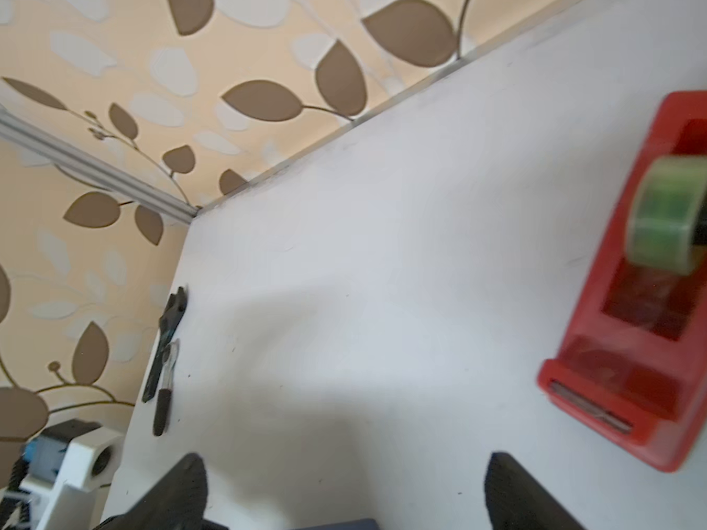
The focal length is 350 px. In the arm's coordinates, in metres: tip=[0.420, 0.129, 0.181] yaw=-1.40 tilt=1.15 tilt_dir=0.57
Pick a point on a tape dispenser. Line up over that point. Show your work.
Tape dispenser: at (703, 271)
Spot straight below the gripper: (534, 480)
Offset right in the picture ≈ 0.100 m
Offset up in the picture ≈ 0.065 m
Picture right, in the arm's axes = (cos(yaw), sin(yaw)) = (cos(-1.40), sin(-1.40)) = (0.170, -0.985)
Picture up, in the arm's axes = (-sin(yaw), cos(yaw)) = (0.985, 0.170)
Move = offset right × picture right + offset up × picture up = 0.100 × (0.170, -0.985) + 0.065 × (0.985, 0.170) = (0.081, -0.087) m
New position = tip + move = (0.420, 0.129) + (0.081, -0.087) = (0.501, 0.042) m
Distance to move = √(0.081² + (-0.087)²) = 0.119 m
Lined up before moving (within 0.02 m)? 0.119 ≥ 0.02, so no
